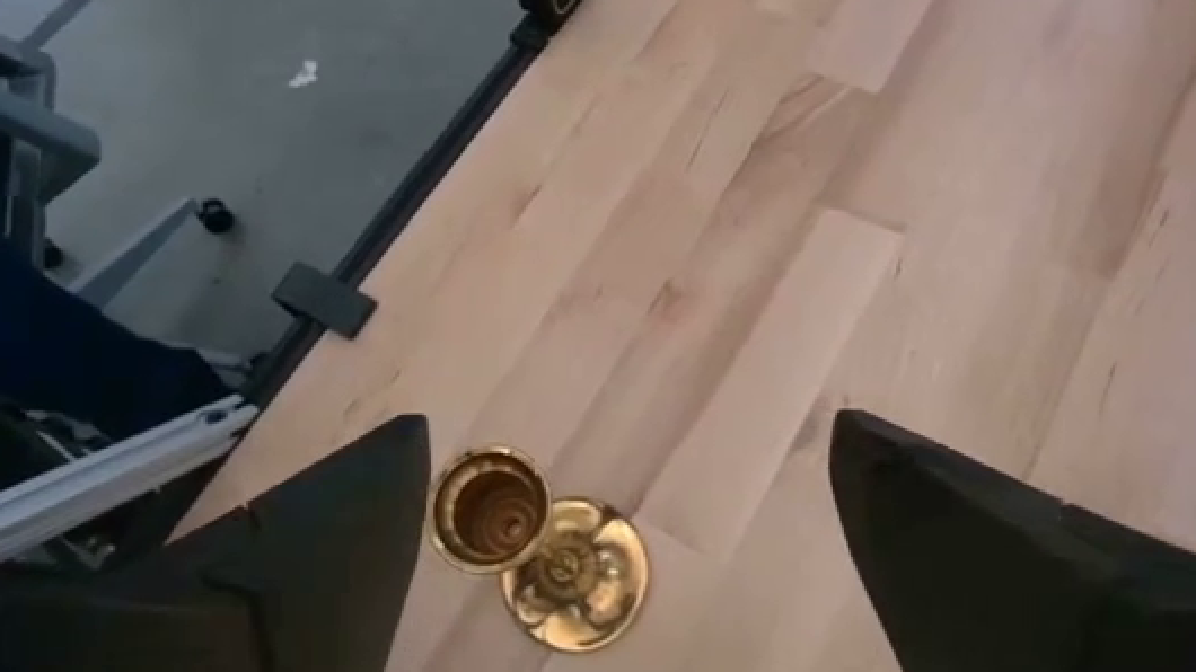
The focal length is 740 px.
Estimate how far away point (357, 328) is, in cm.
39.7
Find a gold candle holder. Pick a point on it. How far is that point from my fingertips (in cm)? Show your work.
Where the fingertips would meet: at (636, 444), depth: about 10.9 cm
Gold candle holder: at (563, 549), depth: about 33.1 cm
Ahead = object depth - fingertip depth = 33.1 - 10.9 = 22.2 cm
Right of the fingertips: about -1.2 cm
Down from the fingertips: about 8.5 cm
Distance = sqrt(ahead^2 + right^2 + down^2) = sqrt(22.2^2 + (-1.2)^2 + 8.5^2) = 23.8 cm
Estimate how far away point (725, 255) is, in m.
0.383
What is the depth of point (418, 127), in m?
1.526
